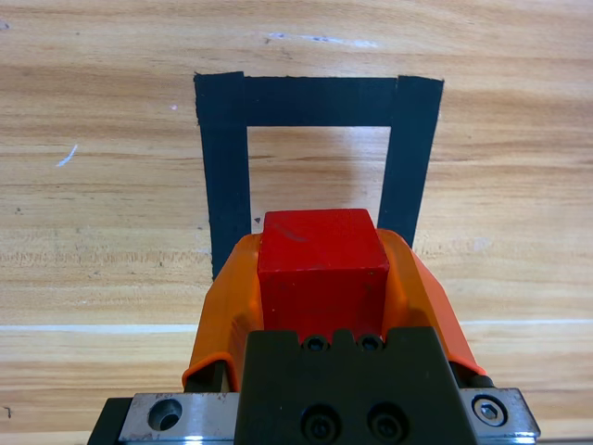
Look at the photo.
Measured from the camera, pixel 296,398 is 6.5 centimetres away.
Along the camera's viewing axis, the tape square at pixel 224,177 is 16.6 centimetres out.
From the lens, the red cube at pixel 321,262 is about 11.1 centimetres away.
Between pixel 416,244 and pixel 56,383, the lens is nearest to pixel 416,244.
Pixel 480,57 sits 14.7 centimetres from the camera.
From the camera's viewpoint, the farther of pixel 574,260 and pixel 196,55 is pixel 574,260.
